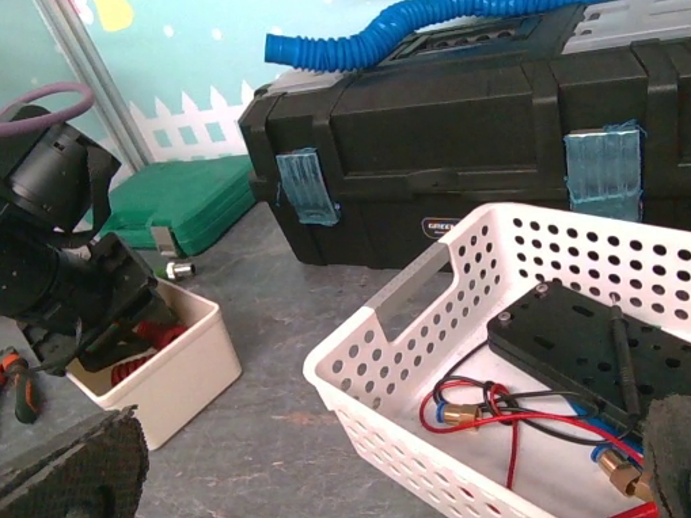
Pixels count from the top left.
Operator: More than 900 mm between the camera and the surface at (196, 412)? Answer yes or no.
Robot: no
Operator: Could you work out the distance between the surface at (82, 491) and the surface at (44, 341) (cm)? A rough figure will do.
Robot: 35 cm
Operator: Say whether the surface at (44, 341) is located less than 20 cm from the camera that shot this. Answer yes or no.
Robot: no
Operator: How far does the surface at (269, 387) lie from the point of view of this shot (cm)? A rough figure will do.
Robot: 43 cm
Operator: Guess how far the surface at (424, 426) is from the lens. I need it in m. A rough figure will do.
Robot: 0.35 m
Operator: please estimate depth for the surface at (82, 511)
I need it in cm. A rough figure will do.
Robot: 9 cm
